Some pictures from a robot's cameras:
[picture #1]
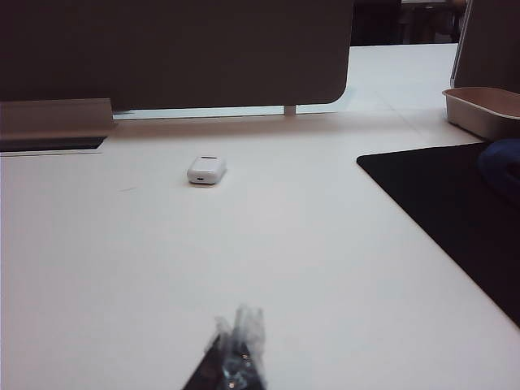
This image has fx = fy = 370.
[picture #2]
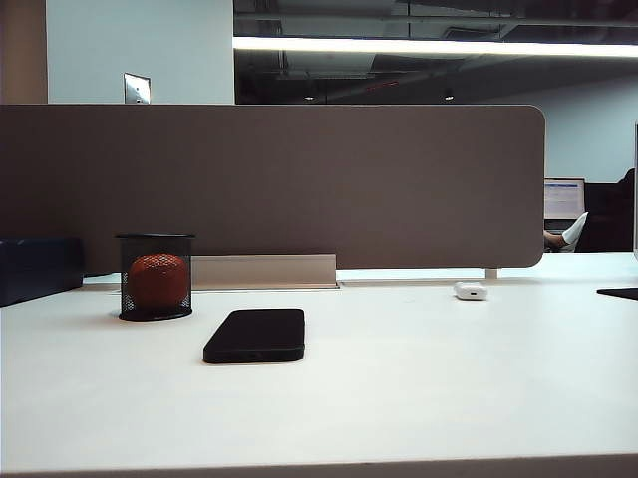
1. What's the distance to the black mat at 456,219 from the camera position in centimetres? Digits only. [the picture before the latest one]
39.5
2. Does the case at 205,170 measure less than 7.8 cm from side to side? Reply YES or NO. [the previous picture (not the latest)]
YES.
